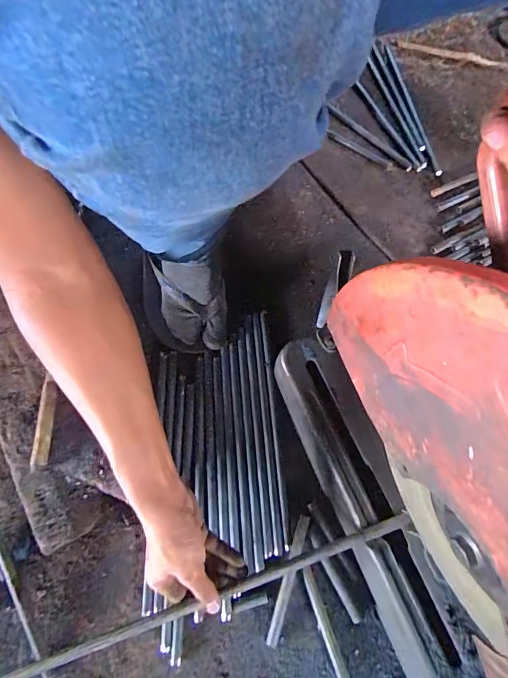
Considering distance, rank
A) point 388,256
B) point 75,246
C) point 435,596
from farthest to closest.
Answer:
point 388,256
point 435,596
point 75,246

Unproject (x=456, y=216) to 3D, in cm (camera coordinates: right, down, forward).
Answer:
(32.5, -19.6, 64.3)

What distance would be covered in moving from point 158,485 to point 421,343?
0.913 feet

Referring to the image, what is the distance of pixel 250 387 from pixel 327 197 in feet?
1.14

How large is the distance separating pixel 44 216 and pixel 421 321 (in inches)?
10.21

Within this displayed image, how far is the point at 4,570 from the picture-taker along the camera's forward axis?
47.1 cm

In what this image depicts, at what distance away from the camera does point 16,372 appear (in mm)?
501

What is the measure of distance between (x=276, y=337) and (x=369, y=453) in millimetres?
201

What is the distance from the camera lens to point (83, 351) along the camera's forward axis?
332mm

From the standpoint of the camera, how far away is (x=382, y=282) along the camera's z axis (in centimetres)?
23.1

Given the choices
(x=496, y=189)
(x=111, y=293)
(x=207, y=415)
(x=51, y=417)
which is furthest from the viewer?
(x=207, y=415)

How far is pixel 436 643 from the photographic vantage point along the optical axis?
399 mm

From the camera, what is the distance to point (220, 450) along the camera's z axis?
0.52 metres

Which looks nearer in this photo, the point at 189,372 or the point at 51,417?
the point at 51,417

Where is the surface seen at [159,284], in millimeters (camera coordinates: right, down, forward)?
(-134, -77, 561)

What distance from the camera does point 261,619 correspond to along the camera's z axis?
1.527 ft

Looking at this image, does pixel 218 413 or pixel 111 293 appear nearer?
pixel 111 293

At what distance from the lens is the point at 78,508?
458mm

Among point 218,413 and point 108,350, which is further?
point 218,413

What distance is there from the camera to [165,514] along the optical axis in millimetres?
374

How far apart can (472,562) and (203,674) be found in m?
0.36

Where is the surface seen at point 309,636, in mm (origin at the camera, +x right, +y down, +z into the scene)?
(63, 338, 462)

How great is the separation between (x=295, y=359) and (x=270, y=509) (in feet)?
0.61
